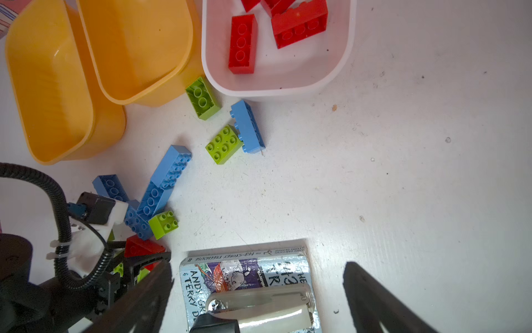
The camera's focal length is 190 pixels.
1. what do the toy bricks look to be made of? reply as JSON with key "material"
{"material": "plastic"}
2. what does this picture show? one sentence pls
A wrist or gripper camera view of a light table where toy bricks are laid out near some open bins.
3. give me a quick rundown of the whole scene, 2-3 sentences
A pale tabletop has loose blue and green toy bricks scattered on its left side, near two yellow-orange bins and a whitish bin with red bricks in it. Black robot or gripper hardware with a ribbed cable is at the lower left, with dark blurry finger shapes along the bottom edge. The right side of the table is mostly clear.
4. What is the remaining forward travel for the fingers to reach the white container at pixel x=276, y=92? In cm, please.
15
